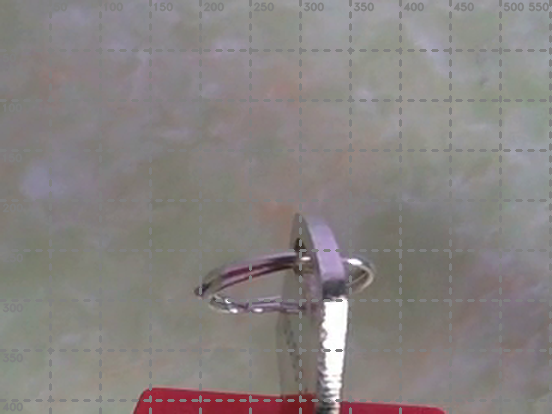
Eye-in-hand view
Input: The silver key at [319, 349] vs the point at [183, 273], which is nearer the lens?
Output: Should be the silver key at [319, 349].
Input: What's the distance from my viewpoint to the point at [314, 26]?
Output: I'd say 36.4 centimetres.
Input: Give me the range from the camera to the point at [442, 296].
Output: It's 33.0 centimetres away.
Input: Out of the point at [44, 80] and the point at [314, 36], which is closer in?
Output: The point at [44, 80] is the nearer one.
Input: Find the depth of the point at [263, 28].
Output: Close to 35.4 centimetres.
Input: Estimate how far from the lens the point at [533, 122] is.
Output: Roughly 38.7 centimetres from the viewpoint.
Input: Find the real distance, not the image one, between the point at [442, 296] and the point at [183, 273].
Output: About 13.4 centimetres apart.
